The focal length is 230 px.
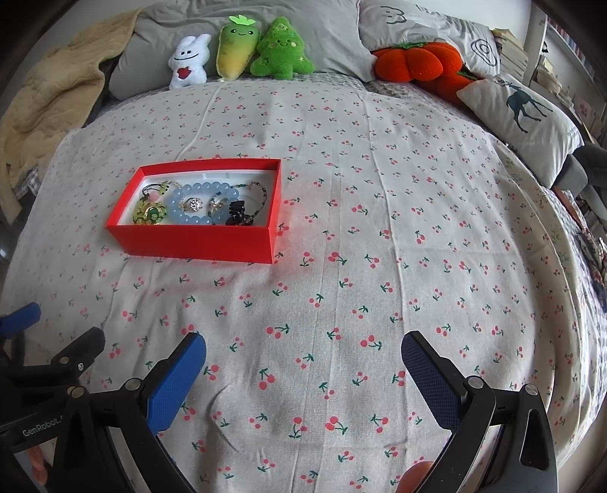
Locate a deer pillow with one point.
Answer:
[523,110]

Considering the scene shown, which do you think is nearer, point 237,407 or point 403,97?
point 237,407

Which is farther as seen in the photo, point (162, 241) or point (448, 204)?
point (448, 204)

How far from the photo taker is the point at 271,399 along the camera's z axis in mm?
158

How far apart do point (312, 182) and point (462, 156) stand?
1.027 ft

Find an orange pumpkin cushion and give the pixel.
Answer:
(417, 63)

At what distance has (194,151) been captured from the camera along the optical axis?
29.3 centimetres

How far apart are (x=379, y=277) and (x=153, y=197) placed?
9.97 inches

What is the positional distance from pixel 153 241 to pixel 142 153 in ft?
0.796

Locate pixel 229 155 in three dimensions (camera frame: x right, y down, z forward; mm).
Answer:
(-103, -153, 283)

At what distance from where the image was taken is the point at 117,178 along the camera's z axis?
26.9 cm

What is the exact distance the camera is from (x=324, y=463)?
12.7cm

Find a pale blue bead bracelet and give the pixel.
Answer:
[205, 187]

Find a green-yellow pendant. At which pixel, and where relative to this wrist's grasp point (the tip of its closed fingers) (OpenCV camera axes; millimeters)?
(150,212), offset (-148, -88, 54)

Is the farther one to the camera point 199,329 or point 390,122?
point 390,122

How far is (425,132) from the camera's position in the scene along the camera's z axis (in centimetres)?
34.3

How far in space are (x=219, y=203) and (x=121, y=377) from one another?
7.82 inches

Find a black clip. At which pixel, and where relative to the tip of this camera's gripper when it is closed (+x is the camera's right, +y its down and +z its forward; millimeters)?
(237, 214), offset (-59, -82, 64)

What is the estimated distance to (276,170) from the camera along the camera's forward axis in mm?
230

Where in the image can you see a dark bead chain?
(262, 193)

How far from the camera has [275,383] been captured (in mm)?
166

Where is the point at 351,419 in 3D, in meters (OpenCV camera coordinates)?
(0.036, 0.119, 0.151)

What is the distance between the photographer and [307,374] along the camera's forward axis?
0.171 metres
